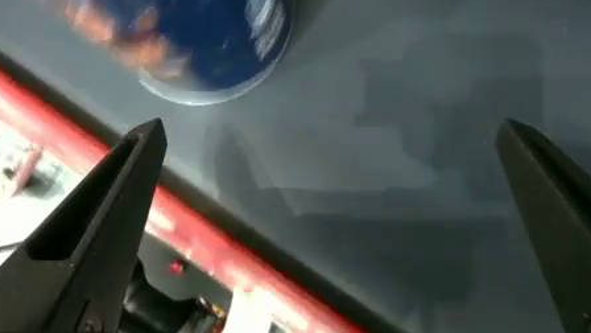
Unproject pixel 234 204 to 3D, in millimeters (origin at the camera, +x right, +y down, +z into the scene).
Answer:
(-23, 14, 161)

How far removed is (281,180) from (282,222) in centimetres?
1.5

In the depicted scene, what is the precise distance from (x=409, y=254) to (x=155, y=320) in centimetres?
83.3

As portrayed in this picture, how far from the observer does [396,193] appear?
155 mm

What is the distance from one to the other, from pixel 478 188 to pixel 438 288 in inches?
1.48

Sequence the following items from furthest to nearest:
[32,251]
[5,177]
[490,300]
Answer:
1. [5,177]
2. [490,300]
3. [32,251]

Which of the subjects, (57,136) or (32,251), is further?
(57,136)

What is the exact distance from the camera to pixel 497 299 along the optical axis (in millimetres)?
149

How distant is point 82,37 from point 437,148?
14.7cm

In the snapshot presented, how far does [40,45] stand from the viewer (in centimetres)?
17.5

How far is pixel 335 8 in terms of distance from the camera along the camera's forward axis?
16.4cm

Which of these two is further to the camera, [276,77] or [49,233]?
[276,77]

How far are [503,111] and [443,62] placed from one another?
2.8 centimetres

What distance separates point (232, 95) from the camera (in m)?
0.163

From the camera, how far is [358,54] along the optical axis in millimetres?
162

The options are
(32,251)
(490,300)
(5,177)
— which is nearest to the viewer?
(32,251)

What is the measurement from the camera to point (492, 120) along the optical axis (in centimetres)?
15.5

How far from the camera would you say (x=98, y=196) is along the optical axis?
94 millimetres

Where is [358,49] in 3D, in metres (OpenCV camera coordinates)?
(0.024, -0.044, 0.162)

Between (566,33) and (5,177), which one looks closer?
(566,33)

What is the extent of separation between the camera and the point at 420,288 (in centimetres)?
15.2

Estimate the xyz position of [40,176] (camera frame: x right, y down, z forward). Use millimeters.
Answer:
(-676, 26, 1146)

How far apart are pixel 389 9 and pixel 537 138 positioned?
79 mm
